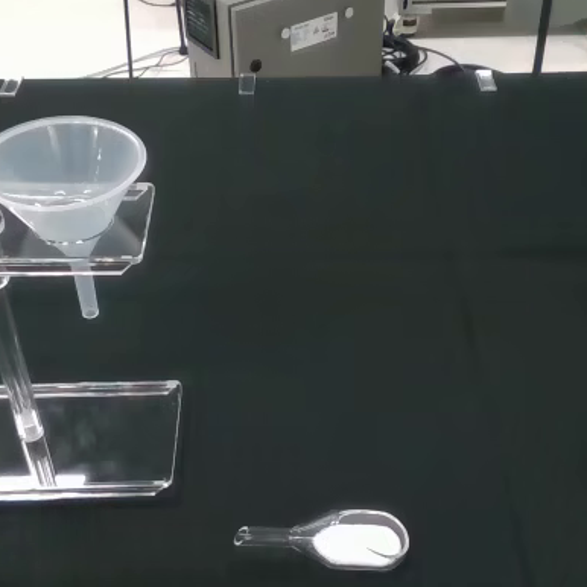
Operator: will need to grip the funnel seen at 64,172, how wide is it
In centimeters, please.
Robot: 8.0 cm
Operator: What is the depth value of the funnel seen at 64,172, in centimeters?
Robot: 52.5 cm
